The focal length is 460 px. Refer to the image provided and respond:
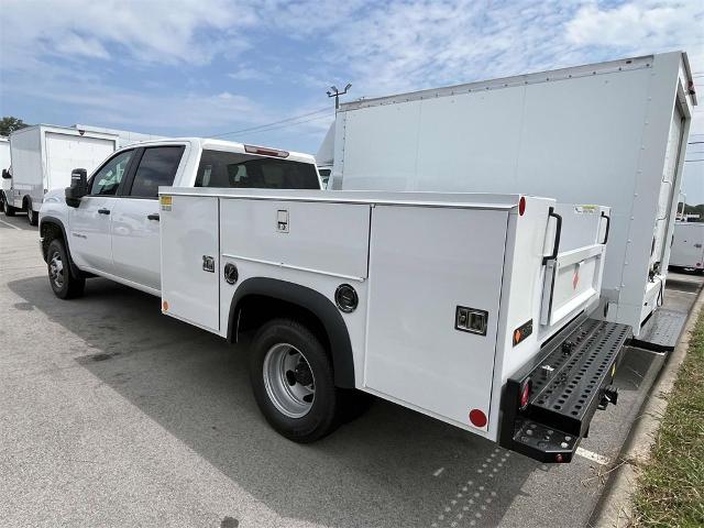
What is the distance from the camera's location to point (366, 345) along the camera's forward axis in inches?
98.7

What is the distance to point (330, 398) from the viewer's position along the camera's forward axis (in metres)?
2.79

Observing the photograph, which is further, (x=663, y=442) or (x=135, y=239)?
(x=135, y=239)

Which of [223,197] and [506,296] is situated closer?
[506,296]

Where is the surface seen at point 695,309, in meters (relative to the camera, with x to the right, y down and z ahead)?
(5.89, 0.78, 7.86)

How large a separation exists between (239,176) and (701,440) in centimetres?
441

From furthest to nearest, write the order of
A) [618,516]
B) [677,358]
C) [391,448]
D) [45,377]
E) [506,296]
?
[677,358]
[45,377]
[391,448]
[618,516]
[506,296]

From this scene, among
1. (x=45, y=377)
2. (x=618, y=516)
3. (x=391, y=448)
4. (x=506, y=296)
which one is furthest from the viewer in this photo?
(x=45, y=377)

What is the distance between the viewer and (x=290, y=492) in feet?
8.66

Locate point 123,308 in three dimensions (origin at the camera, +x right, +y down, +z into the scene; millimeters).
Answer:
(-3119, 609, 6270)

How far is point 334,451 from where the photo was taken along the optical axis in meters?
3.08

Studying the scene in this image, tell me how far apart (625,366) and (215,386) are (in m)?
4.25

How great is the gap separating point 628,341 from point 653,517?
1.68m

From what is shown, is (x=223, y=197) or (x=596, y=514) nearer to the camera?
(x=596, y=514)

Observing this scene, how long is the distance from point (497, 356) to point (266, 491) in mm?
1566

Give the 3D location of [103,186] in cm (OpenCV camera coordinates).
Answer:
(-293, -92, 542)

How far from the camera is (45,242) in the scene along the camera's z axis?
676 cm

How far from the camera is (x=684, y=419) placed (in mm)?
3539

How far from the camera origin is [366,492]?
2.68 metres

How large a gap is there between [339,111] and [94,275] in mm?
3851

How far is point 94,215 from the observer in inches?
212

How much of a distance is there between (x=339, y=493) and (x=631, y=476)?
1.82 m

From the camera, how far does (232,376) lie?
423 centimetres
